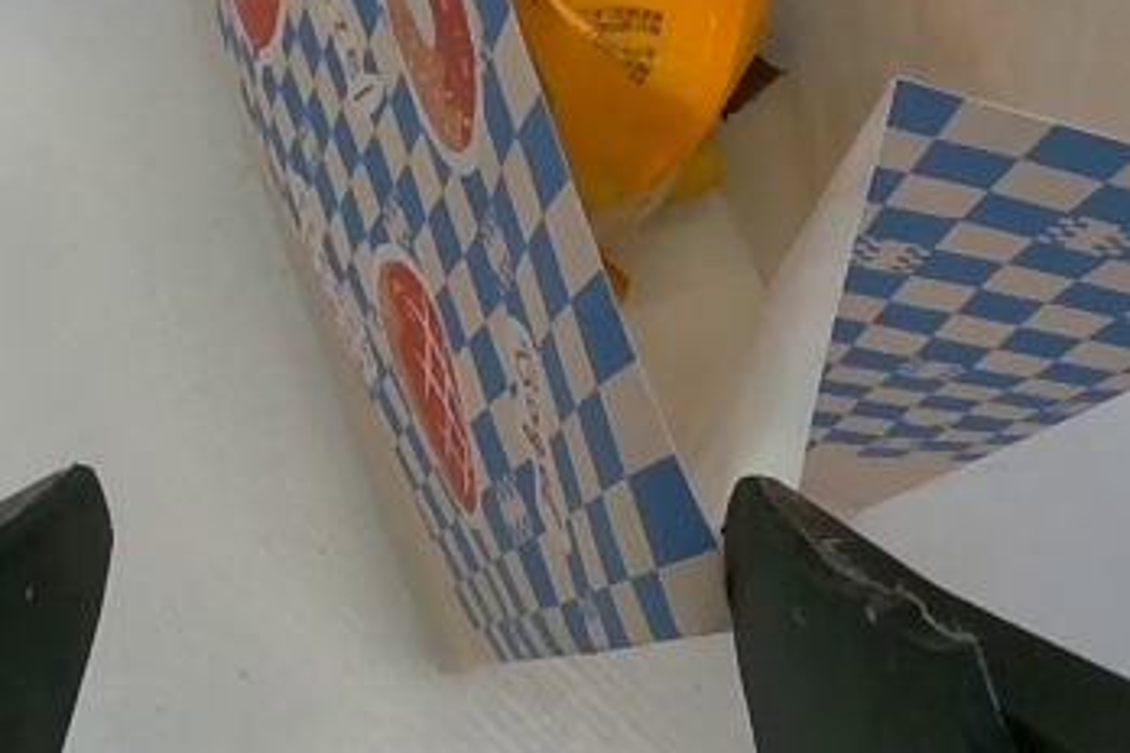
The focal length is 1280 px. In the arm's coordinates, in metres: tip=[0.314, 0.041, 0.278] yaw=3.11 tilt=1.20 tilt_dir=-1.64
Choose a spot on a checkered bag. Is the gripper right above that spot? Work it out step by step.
Checkered bag: pixel (998, 150)
Spot straight below the gripper: (364, 674)
Error right in the picture ≈ 0.075 m
Error up in the picture ≈ 0.048 m
Picture right, in the arm's axes = (cos(yaw), sin(yaw)) = (cos(3.11), sin(3.11)) = (-1.000, 0.032)
Picture up, in the arm's axes = (-sin(yaw), cos(yaw)) = (-0.032, -1.000)
Move = error right · picture right + error up · picture up = 0.075 · (-1.000, 0.032) + 0.048 · (-0.032, -1.000) = (-0.077, -0.046) m
Target = tip + move = (0.314, 0.041) + (-0.077, -0.046) = (0.237, -0.005) m
Distance to move = √((-0.077)² + (-0.046)²) = 0.090 m
Lined up (within 0.02 m)? 0.090 ≥ 0.02, so no
